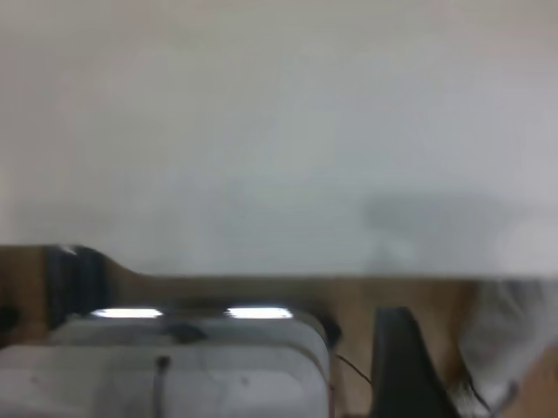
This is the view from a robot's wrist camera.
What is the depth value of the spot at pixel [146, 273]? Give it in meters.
Depth: 0.419 m.
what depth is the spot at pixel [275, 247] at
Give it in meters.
That's 0.405 m.
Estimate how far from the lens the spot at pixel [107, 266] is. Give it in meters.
The camera is 0.433 m from the spot at pixel [107, 266].
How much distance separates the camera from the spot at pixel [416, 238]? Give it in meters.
Maybe 0.394 m.
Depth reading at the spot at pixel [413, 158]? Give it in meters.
Somewhere near 0.395 m.
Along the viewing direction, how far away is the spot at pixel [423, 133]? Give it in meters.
That's 0.395 m.
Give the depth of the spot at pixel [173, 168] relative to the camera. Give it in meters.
0.414 m, roughly.
